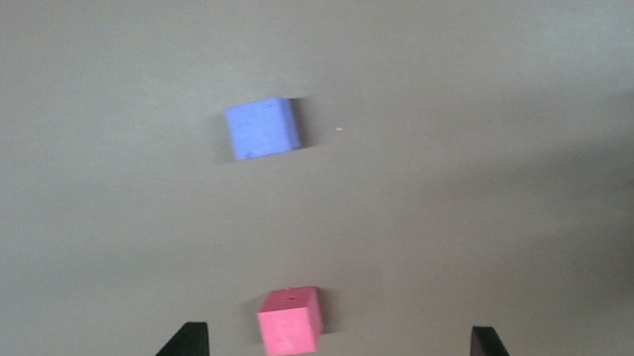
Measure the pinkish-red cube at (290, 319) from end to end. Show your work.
Real size ≈ 8.3 cm
Opposite edges: (286, 288), (295, 355)
Size in pixels = √((295 − 286)² + (355 − 288)²) = 68 px
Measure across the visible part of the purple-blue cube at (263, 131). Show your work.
Real size ≈ 5.7 cm
Opposite edges: (257, 102), (268, 154)
Size in pixels = √((268 − 257)² + (154 − 102)²) = 53 px
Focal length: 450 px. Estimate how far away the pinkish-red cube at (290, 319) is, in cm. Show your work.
Depth = focal length × real size ÷ size in pixels = 450 × 8.3 ÷ 68 = 54.9 cm
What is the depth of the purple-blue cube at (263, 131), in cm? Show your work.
Depth = focal length × real size ÷ size in pixels = 450 × 5.7 ÷ 53 = 48.4 cm
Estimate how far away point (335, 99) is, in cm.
53.3
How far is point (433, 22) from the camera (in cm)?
51.4
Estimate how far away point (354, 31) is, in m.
0.518
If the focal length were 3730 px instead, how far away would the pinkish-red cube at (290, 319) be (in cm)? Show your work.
Depth = focal length × real size ÷ size in pixels = 3730 × 8.3 ÷ 68 = 455.3 cm
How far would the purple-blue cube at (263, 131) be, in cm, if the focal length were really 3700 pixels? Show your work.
Depth = focal length × real size ÷ size in pixels = 3700 × 5.7 ÷ 53 = 397.9 cm
